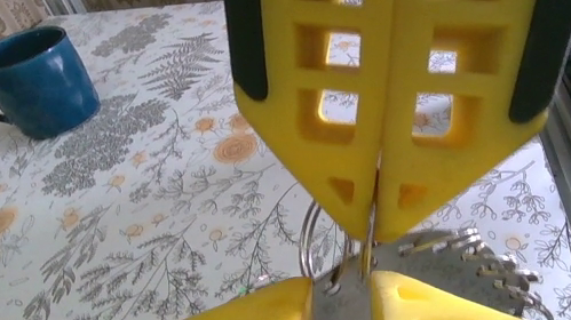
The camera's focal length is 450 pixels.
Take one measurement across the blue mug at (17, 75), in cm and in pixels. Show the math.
Real span: about 11.2 cm
Endpoints: (1, 39), (47, 137)
Span in pixels = sqrt((47 - 1)^2 + (137 - 39)^2) = 108 px
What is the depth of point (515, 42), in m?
0.06
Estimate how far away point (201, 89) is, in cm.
48.2
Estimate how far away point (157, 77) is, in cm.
52.0
